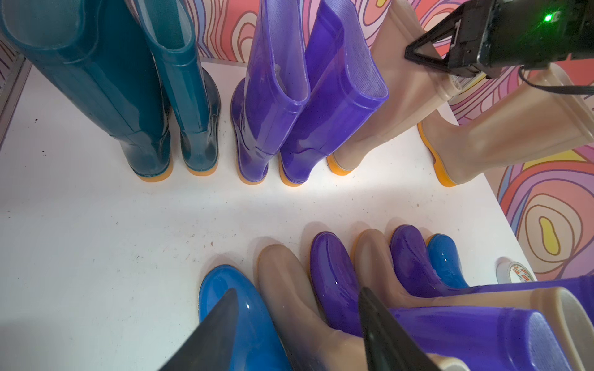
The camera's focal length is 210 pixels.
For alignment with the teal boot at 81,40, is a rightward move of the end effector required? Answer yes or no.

no

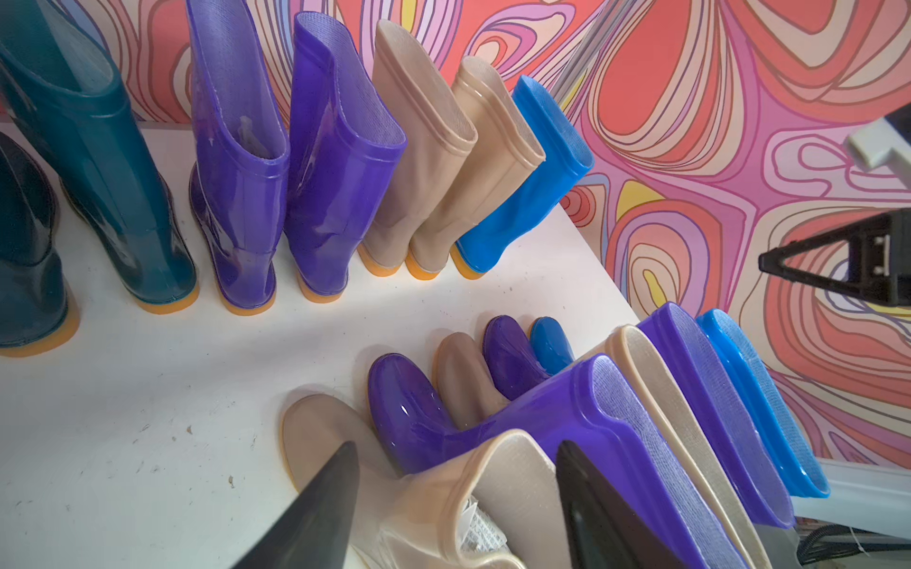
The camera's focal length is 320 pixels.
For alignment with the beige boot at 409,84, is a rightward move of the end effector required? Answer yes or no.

no

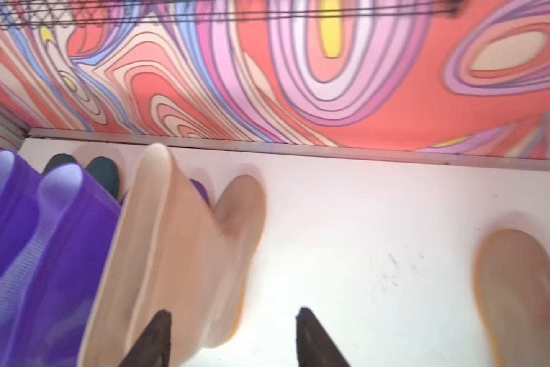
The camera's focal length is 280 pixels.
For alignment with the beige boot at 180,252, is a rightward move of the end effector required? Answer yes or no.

no

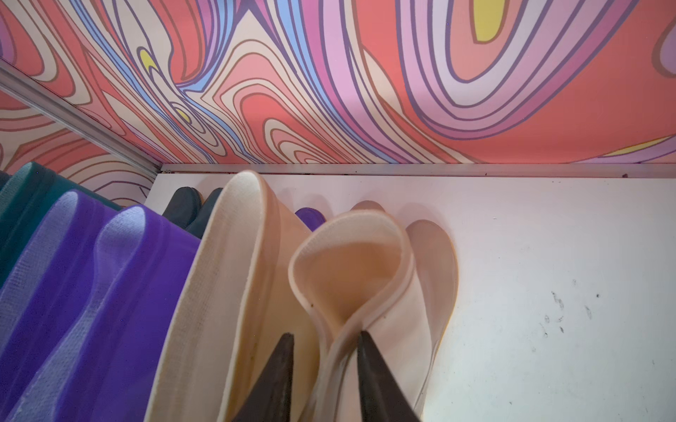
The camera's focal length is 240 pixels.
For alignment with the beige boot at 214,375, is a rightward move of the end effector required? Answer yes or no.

no

